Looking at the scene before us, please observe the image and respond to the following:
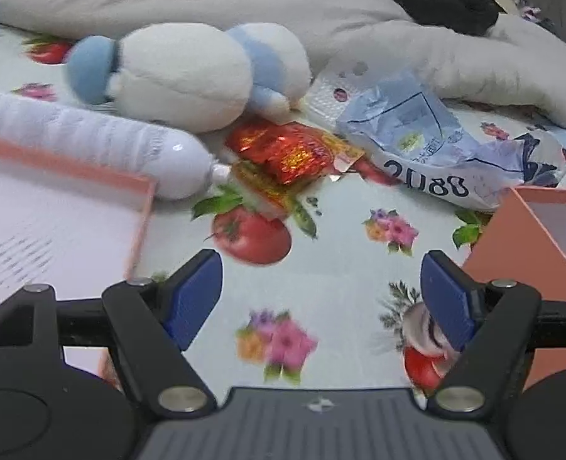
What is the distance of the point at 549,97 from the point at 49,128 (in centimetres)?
78.3

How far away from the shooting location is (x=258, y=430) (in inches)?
2.35

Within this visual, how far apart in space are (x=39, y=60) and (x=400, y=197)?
0.454 m

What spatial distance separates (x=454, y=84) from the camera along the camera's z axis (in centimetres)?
67.2

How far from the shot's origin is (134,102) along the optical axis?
0.384m

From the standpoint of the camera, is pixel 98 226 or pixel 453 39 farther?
pixel 453 39

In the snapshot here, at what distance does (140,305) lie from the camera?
0.308 ft

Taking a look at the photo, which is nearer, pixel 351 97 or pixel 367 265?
pixel 367 265

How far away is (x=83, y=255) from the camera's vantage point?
0.331 m

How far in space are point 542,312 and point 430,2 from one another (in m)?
0.816

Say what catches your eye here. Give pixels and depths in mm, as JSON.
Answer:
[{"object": "pink box", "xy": [531, 251], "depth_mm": 319}, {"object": "white bottle", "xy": [92, 136], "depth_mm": 356}, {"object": "crumpled light-blue snack bag", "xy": [423, 139], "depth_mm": 540}]

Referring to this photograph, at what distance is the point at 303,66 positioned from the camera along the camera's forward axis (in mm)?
495

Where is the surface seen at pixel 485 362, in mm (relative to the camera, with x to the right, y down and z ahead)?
(33, 24, 72)

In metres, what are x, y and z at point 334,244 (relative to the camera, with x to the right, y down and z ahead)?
(0.045, 0.013, 0.416)

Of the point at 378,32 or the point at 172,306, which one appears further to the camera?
the point at 378,32

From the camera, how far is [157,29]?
1.293ft

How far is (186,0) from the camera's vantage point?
0.531m

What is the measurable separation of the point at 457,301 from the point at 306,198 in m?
0.347
